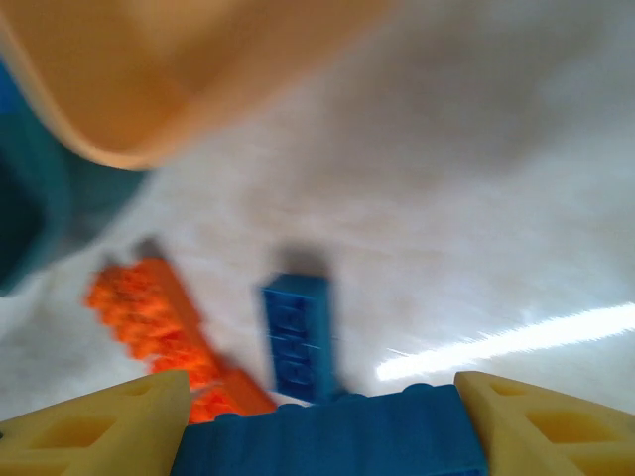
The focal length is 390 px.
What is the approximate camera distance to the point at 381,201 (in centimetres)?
17.2

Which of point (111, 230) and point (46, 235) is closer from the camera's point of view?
point (46, 235)

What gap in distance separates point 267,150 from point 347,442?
0.14m

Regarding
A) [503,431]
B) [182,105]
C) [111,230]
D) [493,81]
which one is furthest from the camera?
[111,230]

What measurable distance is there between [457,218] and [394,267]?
0.120ft

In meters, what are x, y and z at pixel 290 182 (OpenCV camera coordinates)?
(-0.013, -0.029, 0.190)

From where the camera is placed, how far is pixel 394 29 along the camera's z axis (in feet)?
0.48

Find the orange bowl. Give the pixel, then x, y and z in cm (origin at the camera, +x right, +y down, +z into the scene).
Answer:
(149, 69), at (-8.1, -8.3, 18.6)

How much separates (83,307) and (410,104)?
30.4 centimetres

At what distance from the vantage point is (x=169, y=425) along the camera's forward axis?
0.271 feet

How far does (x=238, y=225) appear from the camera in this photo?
214 millimetres

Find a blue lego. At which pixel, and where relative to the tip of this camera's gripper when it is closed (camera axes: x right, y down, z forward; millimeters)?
(327, 446), offset (1, 4, -19)

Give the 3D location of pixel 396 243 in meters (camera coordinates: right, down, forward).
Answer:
(0.035, 0.001, 0.175)

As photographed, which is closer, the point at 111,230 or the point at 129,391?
the point at 129,391

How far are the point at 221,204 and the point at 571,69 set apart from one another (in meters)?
0.17

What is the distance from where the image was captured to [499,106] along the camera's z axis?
139mm

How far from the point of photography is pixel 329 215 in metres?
0.19

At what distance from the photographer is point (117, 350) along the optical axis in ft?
1.05

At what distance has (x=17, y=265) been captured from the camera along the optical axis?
0.25 meters
